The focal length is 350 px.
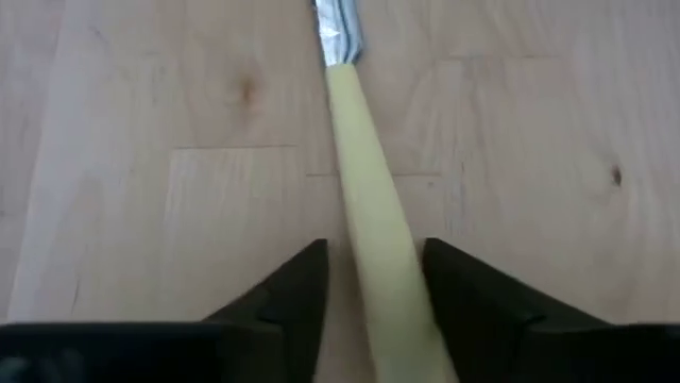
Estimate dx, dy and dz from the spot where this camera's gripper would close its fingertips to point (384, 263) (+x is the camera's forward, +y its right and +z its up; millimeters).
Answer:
(-19, 1, 0)

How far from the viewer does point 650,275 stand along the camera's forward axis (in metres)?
0.095

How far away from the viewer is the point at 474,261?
8.7 centimetres

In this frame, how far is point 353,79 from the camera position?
9.5 cm

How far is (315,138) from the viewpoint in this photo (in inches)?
3.62

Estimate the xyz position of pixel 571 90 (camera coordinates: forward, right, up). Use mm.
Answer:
(98, 66, 29)

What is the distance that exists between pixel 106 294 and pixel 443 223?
8.6 cm

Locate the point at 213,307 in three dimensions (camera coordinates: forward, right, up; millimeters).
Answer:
(85, -32, -28)

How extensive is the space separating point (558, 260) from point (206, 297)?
0.298 feet

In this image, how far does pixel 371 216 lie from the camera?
9.0 cm

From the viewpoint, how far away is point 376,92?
0.313 ft

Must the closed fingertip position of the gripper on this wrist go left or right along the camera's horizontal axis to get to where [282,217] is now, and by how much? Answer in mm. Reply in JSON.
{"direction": "left", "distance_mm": 26}

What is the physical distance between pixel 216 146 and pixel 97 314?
50 millimetres

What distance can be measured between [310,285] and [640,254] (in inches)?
3.63

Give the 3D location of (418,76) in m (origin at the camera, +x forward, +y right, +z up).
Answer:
(0.097, 0.021, 0.033)

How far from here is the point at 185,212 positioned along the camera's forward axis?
0.087 m

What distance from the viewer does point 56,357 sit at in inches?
1.41

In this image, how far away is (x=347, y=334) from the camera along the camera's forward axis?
87 mm

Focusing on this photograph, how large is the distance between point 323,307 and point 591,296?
0.071 metres

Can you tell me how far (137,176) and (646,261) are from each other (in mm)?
139

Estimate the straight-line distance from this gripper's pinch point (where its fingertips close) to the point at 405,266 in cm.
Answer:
2.0
